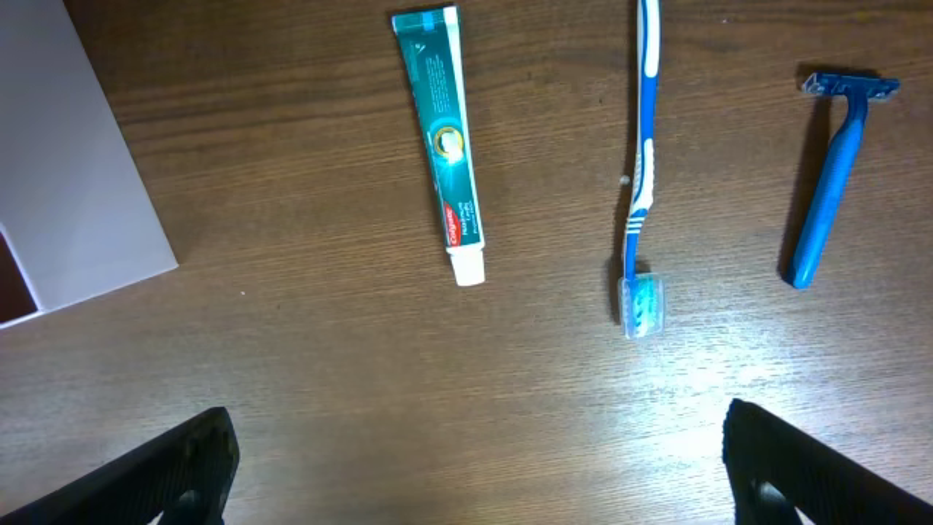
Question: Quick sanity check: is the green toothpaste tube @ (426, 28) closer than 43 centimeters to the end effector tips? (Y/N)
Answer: Y

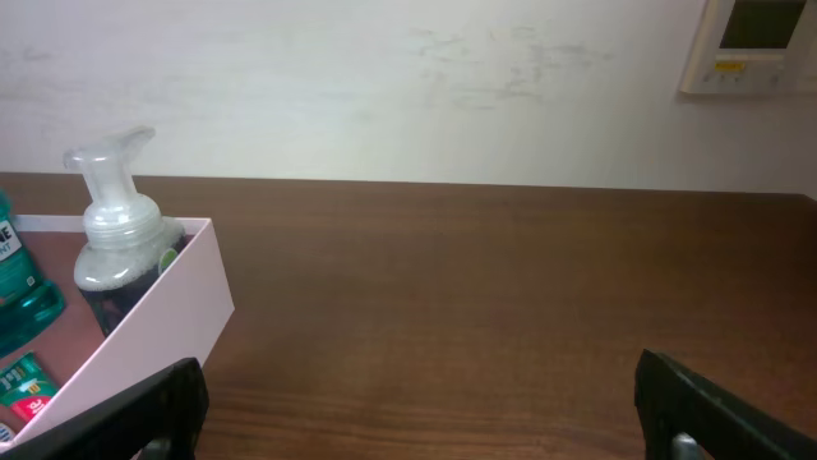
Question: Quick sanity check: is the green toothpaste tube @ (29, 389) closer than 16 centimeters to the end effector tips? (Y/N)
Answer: N

